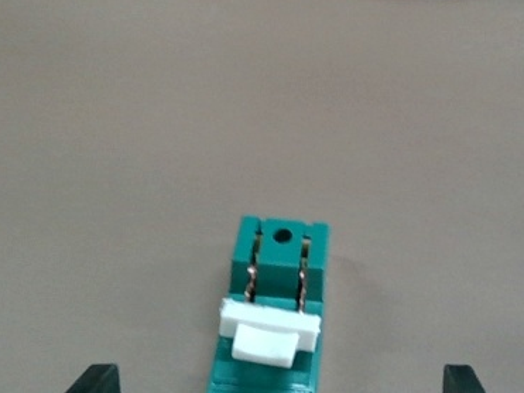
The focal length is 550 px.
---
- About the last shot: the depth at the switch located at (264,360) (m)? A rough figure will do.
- Roughly 0.20 m from the viewpoint.
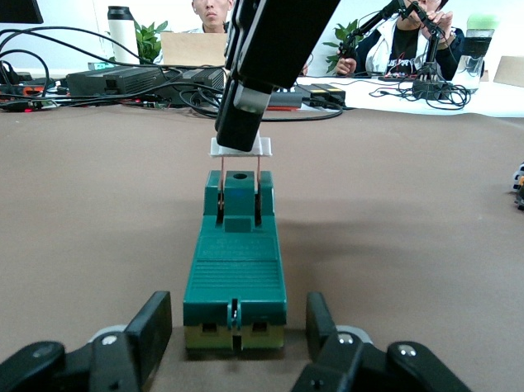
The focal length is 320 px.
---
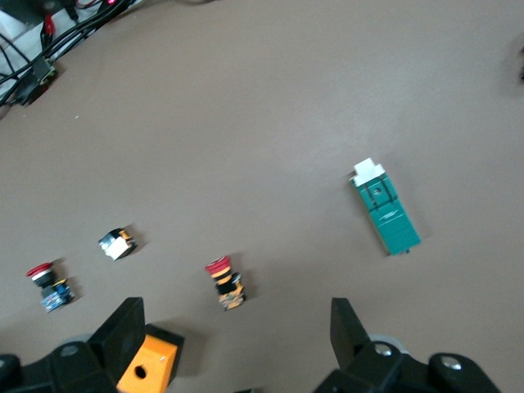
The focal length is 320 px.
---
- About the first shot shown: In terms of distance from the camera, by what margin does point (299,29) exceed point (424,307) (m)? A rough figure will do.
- Something like 0.20 m.
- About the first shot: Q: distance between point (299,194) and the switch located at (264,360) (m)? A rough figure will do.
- They're about 0.14 m apart.
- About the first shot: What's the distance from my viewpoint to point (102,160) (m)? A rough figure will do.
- It's about 0.35 m away.
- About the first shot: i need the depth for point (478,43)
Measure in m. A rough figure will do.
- About 0.45 m from the camera.
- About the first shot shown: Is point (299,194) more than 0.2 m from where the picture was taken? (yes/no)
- yes
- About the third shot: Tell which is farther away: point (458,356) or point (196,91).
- The farther one is point (196,91).
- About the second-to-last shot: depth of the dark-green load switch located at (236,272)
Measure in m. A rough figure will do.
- About 0.15 m from the camera.
